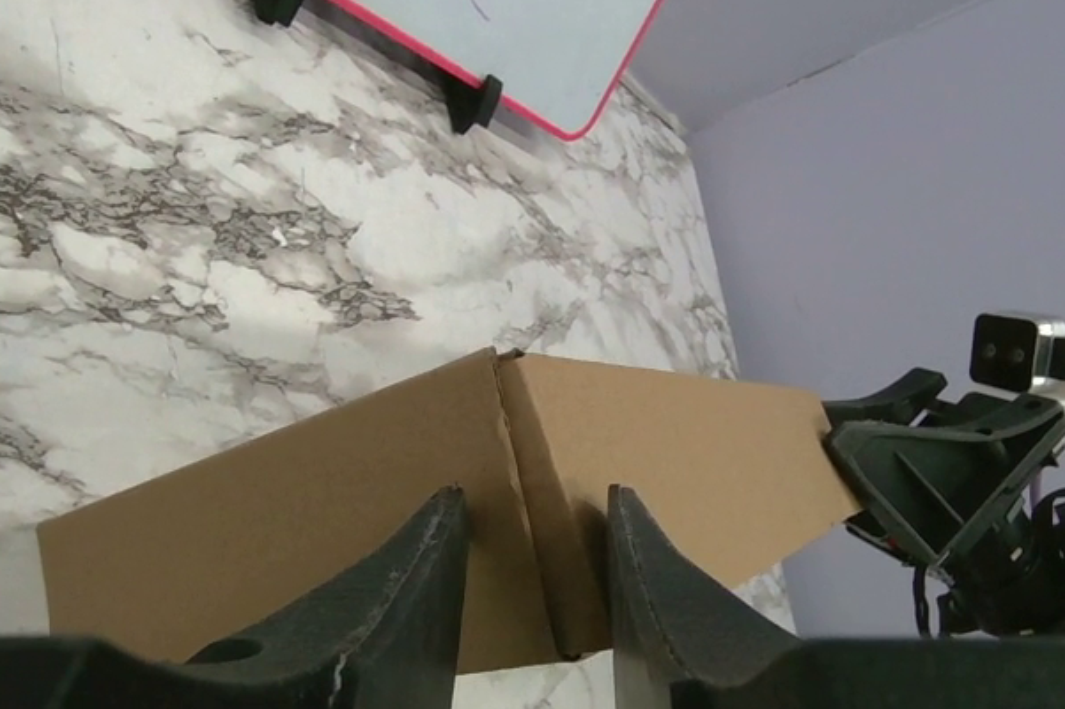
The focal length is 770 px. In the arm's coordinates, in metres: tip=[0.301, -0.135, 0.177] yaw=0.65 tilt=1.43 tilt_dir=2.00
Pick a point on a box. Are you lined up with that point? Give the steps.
Box: pixel (194, 552)
Spot straight below the gripper: (531, 503)
Offset right in the picture ≈ -0.011 m
Offset up in the picture ≈ 0.002 m
Picture right, in the arm's axes = (cos(yaw), sin(yaw)) = (cos(0.65), sin(0.65)) = (0.796, 0.605)
Picture up, in the arm's axes = (-sin(yaw), cos(yaw)) = (-0.605, 0.796)
Move = offset right × picture right + offset up × picture up = -0.011 × (0.796, 0.605) + 0.002 × (-0.605, 0.796) = (-0.010, -0.005) m
Goal = tip + move = (0.301, -0.135) + (-0.010, -0.005) = (0.291, -0.140) m
Length of the move = √((-0.010)² + (-0.005)²) = 0.011 m
Lined up (within 0.02 m)? 0.011 < 0.02, so yes
